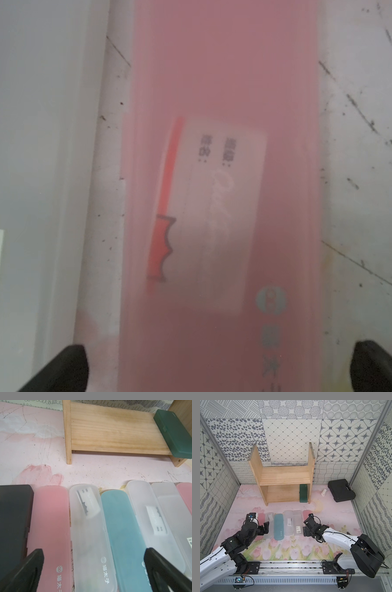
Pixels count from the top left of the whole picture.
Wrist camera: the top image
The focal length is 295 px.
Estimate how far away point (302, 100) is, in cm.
13.4
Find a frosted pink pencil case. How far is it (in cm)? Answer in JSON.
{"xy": [219, 206], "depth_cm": 11.4}
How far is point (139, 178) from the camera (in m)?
0.133
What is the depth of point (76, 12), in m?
0.121
